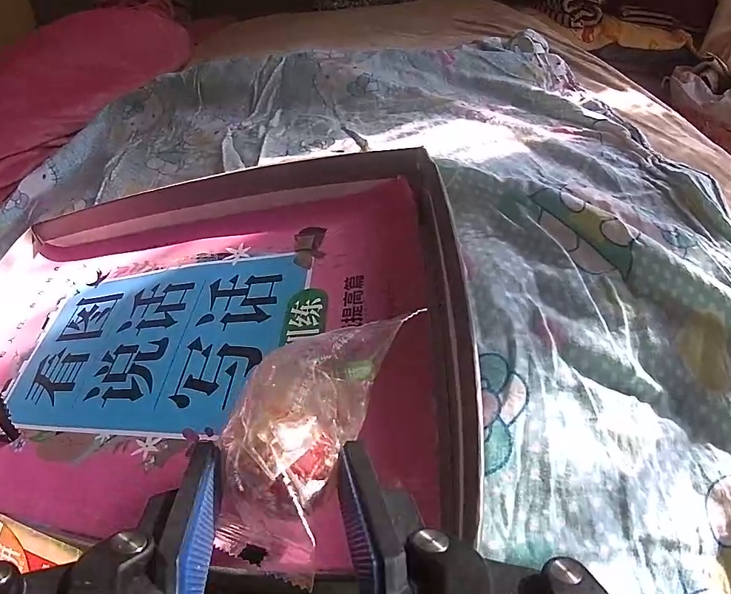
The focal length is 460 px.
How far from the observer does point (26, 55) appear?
573 mm

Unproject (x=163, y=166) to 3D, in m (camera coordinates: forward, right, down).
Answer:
(0.397, -0.190, -0.131)

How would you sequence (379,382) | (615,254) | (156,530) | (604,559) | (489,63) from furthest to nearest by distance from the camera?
(489,63) > (615,254) > (379,382) > (604,559) > (156,530)

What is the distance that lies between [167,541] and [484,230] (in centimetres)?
22.1

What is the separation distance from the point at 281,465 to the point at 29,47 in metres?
0.92

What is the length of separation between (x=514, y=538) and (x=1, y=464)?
0.739 ft

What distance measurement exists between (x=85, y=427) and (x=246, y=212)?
0.17 metres

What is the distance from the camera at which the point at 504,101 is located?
0.43 metres

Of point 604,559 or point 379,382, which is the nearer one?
point 604,559

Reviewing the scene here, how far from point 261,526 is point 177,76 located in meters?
0.62

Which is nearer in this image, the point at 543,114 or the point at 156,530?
the point at 156,530

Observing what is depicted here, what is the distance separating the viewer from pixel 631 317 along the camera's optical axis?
181mm

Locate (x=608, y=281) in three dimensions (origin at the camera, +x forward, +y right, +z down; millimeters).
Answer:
(195, 117, -10)

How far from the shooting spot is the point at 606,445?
144mm

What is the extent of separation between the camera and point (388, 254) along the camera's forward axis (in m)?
0.23

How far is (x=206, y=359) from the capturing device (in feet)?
0.63

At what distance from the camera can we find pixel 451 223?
191 millimetres

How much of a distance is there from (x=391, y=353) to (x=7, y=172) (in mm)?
685

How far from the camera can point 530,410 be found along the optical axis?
0.518 ft

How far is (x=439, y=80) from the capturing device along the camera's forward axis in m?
0.49

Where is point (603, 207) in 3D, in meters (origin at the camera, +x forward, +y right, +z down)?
(0.246, 0.146, -0.056)

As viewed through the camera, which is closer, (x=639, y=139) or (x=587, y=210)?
(x=587, y=210)

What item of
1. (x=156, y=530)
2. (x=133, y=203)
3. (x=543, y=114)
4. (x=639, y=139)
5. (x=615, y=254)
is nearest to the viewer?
(x=156, y=530)
